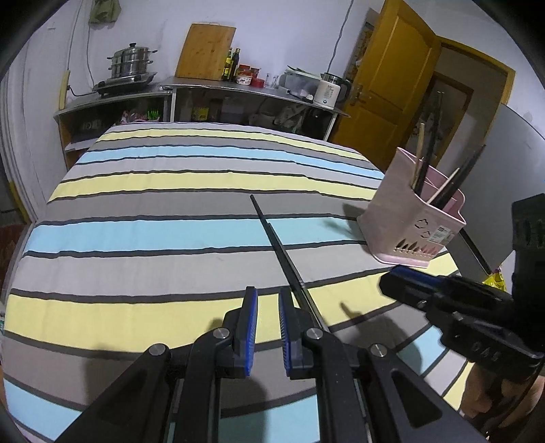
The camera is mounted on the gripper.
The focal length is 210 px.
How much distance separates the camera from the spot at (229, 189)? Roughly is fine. 29 centimetres.
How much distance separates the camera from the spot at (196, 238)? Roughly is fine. 22 centimetres.
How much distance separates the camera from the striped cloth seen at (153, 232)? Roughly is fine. 21 centimetres.
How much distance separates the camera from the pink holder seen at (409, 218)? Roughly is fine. 22 centimetres.
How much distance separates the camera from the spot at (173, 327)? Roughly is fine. 15 centimetres.
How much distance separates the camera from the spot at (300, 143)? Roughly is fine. 50 centimetres.
